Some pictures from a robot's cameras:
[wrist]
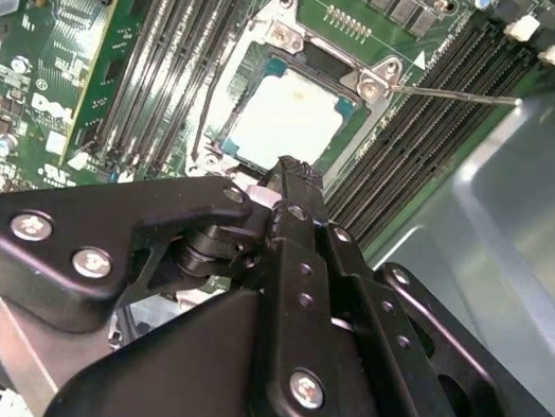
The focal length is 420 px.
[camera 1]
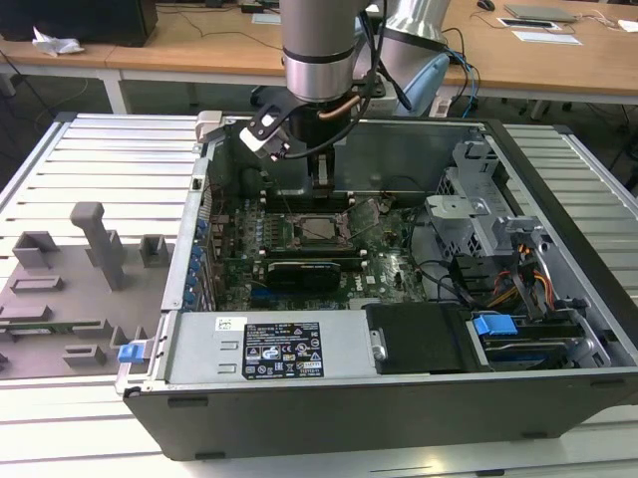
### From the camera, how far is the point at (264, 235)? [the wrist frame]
113 millimeters

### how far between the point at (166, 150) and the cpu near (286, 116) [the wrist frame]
64 millimeters

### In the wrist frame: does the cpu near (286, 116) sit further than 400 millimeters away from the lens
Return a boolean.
false

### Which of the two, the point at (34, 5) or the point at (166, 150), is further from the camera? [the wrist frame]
the point at (166, 150)

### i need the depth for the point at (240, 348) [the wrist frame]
72 millimeters

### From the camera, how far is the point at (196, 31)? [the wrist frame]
180 millimeters

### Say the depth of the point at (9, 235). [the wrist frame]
63 millimeters

